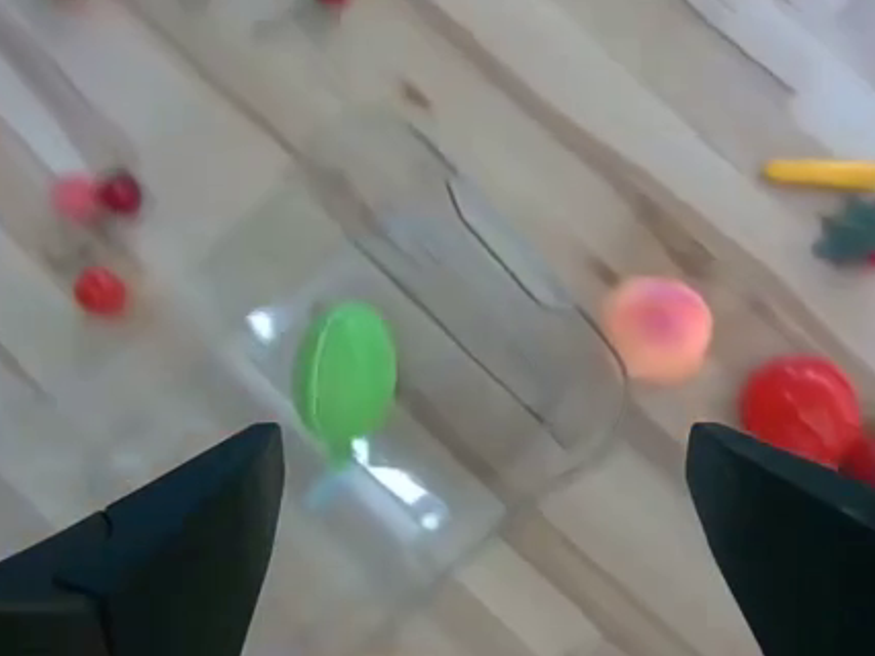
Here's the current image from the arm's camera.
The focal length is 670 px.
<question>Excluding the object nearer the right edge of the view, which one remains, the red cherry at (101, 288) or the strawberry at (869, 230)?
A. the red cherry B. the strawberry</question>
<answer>A</answer>
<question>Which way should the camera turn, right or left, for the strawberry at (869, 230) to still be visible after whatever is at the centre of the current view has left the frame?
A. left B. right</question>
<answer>B</answer>
